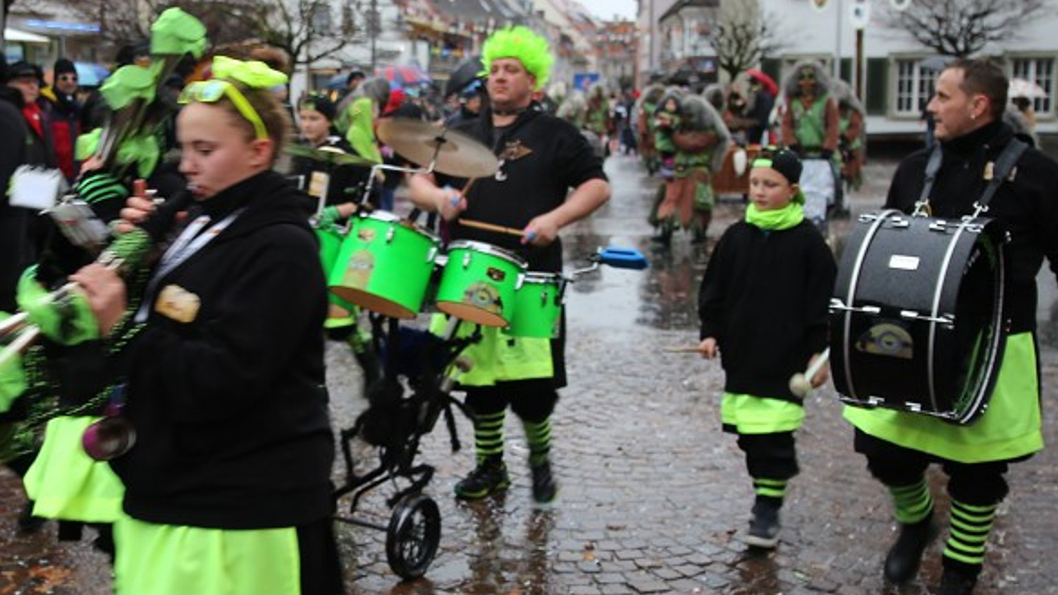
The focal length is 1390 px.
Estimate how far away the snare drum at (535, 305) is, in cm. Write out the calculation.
Edge pixels: (533, 271), (533, 339)
True span ≈ 28.2 cm
Apparent span = 339 - 271 = 68 px
Distance = focal length · true span / apparent span = 1390 · 28.2 / 68 = 576.4 cm
